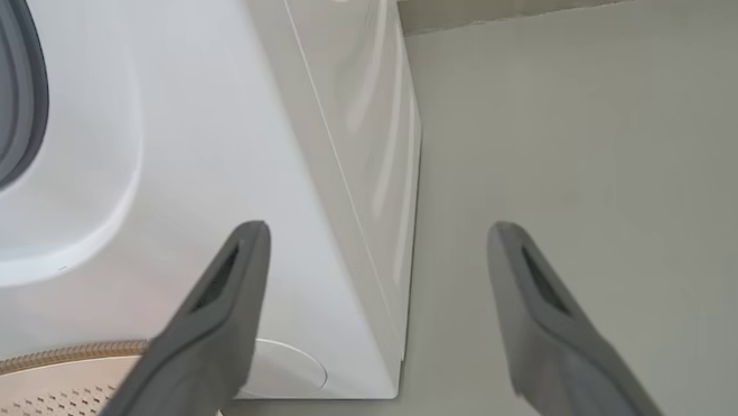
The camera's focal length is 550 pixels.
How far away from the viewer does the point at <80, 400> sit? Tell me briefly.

511 millimeters or so.

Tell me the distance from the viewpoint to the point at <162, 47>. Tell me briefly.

269 millimeters from the camera.

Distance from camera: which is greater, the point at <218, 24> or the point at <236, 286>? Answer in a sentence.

The point at <218, 24> is the more distant one.

